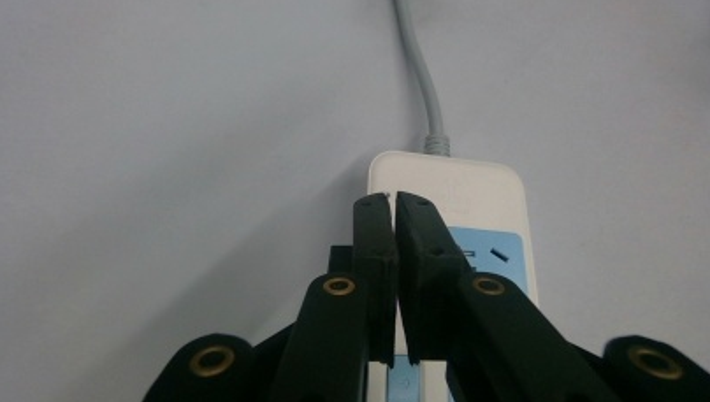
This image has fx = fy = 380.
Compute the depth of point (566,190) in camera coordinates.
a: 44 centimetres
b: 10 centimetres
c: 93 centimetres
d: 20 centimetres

d

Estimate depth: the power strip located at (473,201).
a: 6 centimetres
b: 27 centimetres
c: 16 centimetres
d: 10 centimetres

c

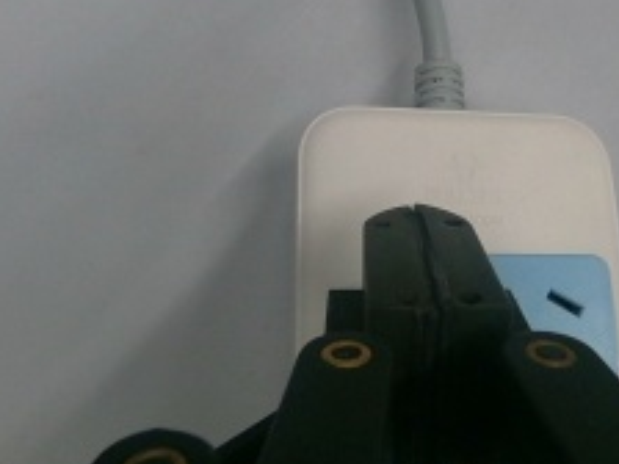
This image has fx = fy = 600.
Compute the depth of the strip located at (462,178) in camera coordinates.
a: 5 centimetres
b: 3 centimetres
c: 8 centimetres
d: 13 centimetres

d

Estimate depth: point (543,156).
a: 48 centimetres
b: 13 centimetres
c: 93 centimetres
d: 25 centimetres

b

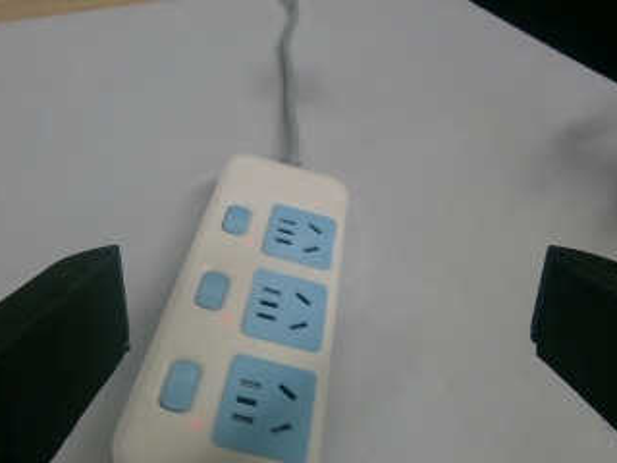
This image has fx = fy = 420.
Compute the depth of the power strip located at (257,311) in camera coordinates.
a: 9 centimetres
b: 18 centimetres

b

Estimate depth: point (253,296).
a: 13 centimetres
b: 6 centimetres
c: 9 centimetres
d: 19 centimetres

d

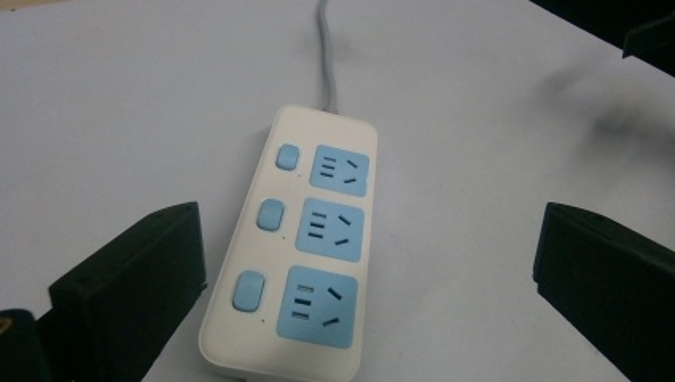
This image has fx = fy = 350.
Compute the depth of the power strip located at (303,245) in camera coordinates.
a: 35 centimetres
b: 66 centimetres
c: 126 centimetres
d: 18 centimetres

d

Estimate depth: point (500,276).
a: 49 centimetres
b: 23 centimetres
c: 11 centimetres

b

